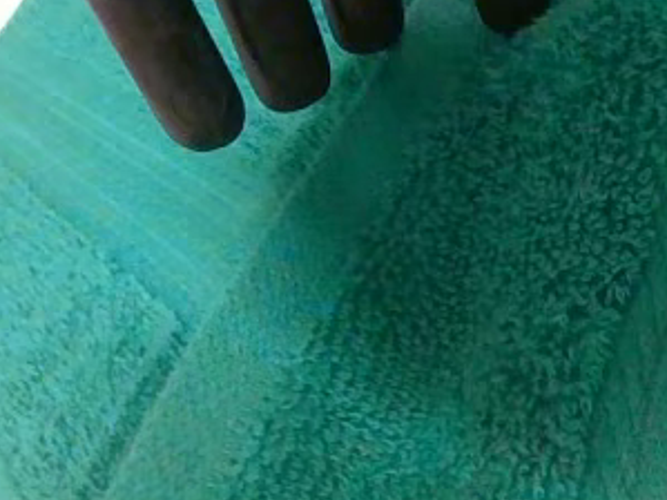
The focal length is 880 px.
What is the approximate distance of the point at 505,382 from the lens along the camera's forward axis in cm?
12.4

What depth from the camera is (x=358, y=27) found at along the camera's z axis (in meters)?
0.166

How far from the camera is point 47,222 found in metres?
0.243

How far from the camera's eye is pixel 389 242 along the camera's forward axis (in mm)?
152

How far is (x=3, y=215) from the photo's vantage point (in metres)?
0.260

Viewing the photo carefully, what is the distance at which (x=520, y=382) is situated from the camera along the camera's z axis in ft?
0.398
